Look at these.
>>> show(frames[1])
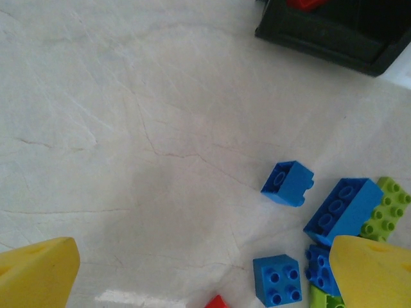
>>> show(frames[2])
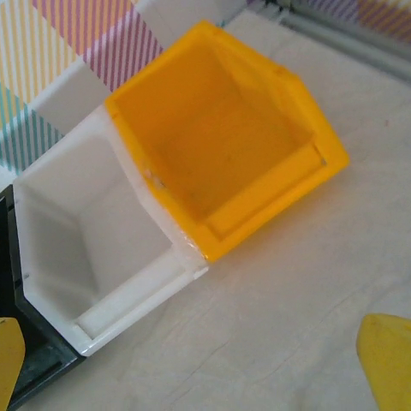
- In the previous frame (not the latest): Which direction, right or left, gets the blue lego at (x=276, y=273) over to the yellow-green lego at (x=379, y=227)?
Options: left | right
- right
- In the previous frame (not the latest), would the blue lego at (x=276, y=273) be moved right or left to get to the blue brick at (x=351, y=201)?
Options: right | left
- right
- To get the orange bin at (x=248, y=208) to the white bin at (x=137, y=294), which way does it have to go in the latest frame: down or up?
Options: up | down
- down
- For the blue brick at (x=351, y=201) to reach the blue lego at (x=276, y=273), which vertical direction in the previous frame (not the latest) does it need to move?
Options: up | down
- down
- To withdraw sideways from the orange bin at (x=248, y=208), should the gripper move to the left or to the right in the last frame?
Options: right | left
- left
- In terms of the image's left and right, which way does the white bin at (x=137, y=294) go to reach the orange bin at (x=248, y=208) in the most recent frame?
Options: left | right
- right
